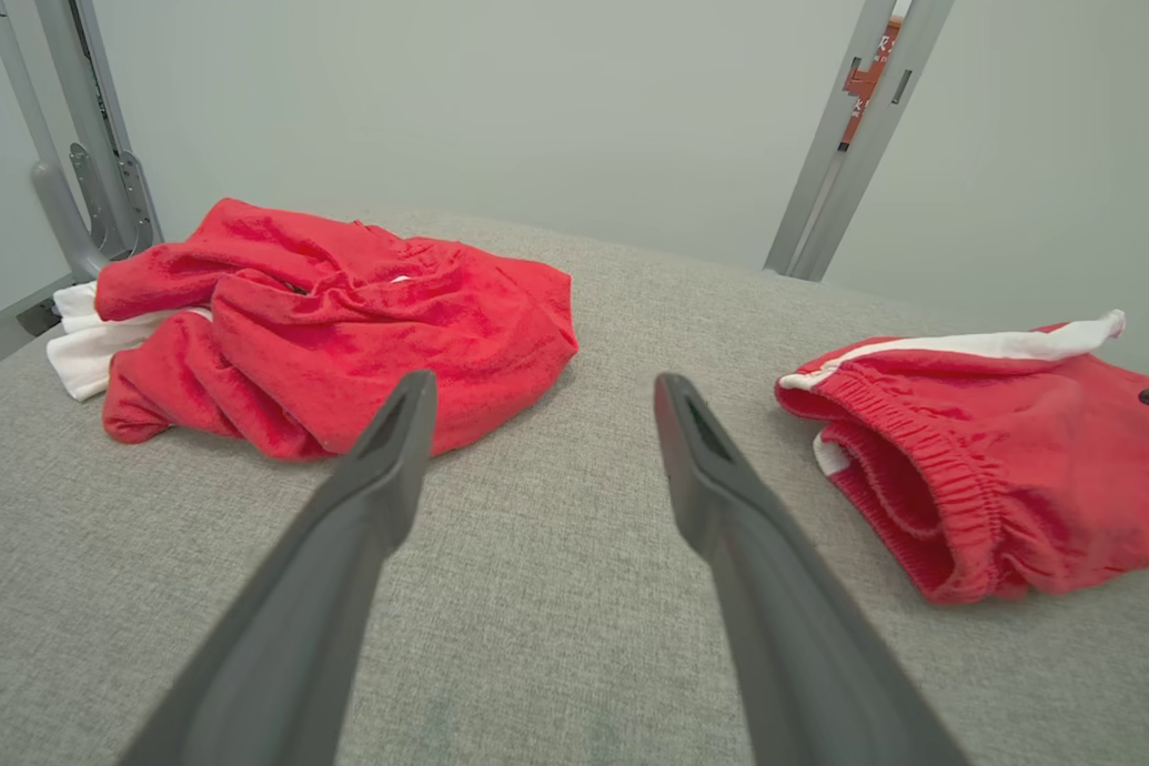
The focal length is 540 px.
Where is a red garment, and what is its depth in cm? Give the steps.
Pixel: (348, 304)
Edge pixels: (97, 312), (568, 361)
Size in the image = √((568 - 97)² + (361 - 312)²) = 474 px
Actual size ≈ 21.1 cm
Distance = focal length × actual size / size in the image = 540 × 21.1 / 474 = 24.0 cm
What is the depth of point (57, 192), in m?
0.762
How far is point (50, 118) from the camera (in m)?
0.744
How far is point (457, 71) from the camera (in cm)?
67.5
